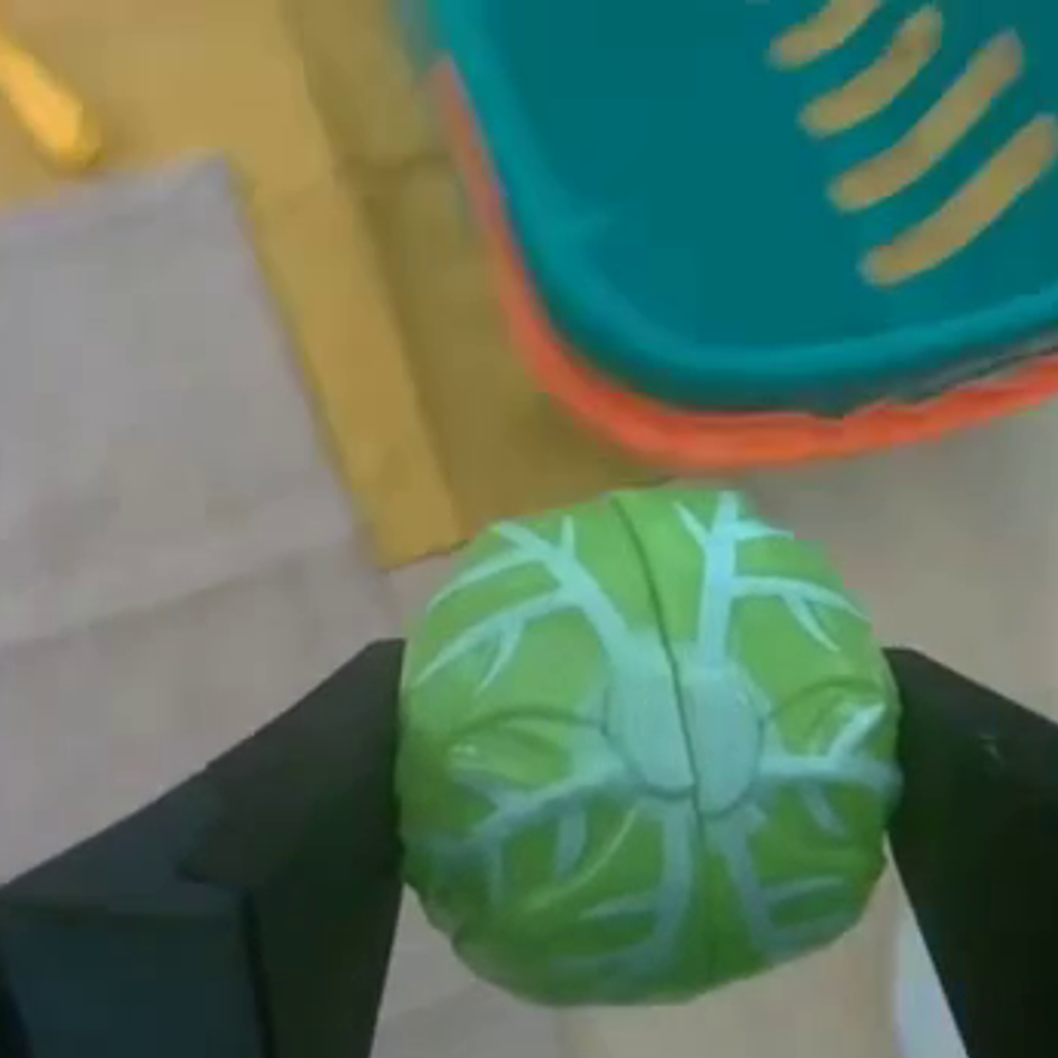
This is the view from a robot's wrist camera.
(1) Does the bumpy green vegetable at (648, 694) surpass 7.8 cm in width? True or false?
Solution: False
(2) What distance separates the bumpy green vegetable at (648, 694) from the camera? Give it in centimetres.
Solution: 8.4 cm
